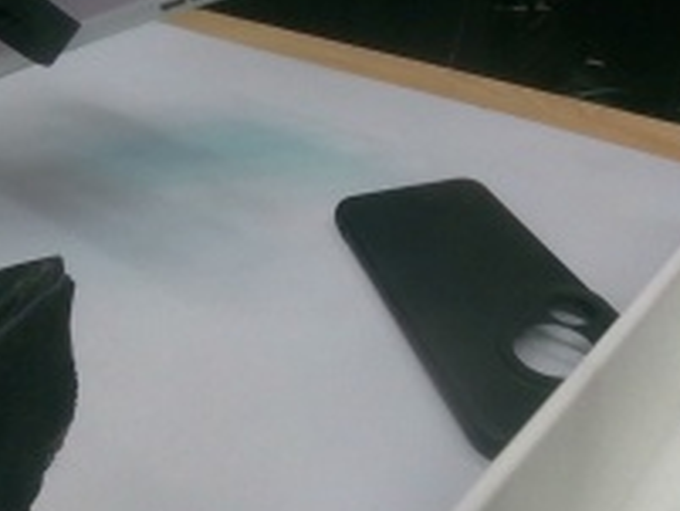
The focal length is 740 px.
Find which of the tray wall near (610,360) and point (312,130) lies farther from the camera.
Point (312,130) is farther.

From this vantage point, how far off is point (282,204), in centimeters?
36.7 cm or so.

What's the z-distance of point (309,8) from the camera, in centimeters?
Close to 160.2 cm.

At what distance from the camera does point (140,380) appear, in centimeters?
26.4 cm from the camera.

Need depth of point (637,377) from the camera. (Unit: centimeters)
I'd estimate 16.5 cm.

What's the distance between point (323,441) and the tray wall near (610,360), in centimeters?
Around 12.1 cm, point to point.

